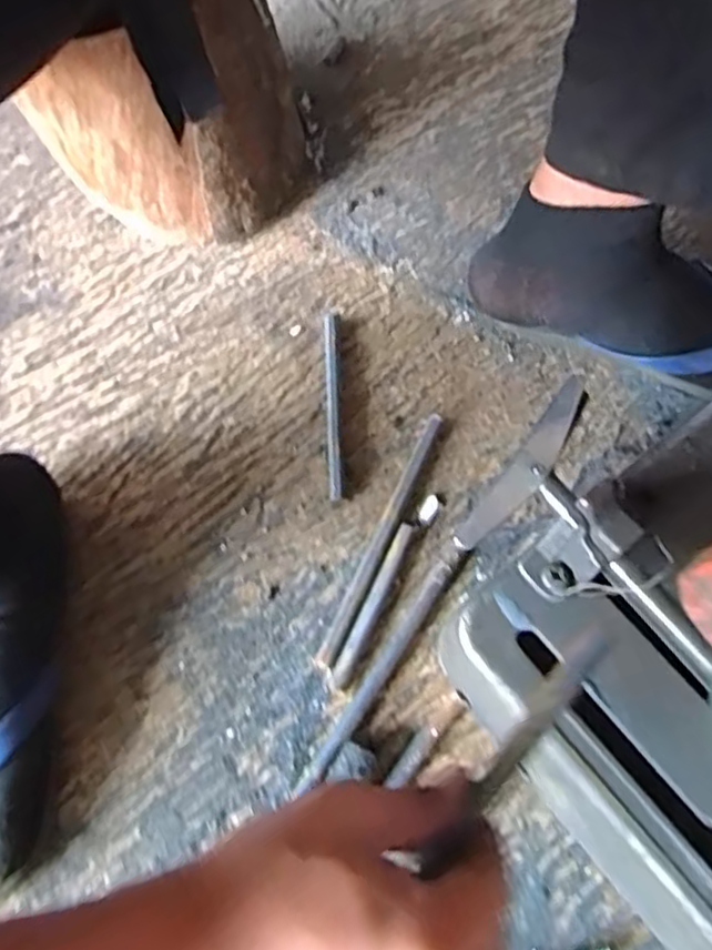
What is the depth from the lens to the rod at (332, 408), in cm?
55.3
